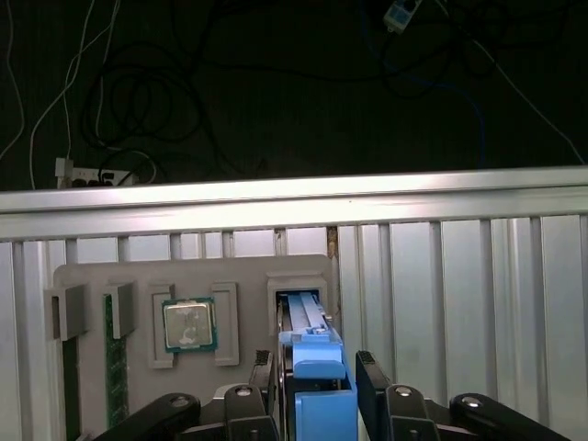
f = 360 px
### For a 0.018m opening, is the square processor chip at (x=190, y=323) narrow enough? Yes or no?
no

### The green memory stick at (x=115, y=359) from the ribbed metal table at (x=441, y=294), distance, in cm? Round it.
Close to 24cm.

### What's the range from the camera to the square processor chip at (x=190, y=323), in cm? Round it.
26cm.

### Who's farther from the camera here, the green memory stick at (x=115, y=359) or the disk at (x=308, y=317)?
The green memory stick is further.

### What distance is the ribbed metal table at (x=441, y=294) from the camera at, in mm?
I'd say 282mm.

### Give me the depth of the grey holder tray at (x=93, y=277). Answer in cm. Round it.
27cm from the camera.

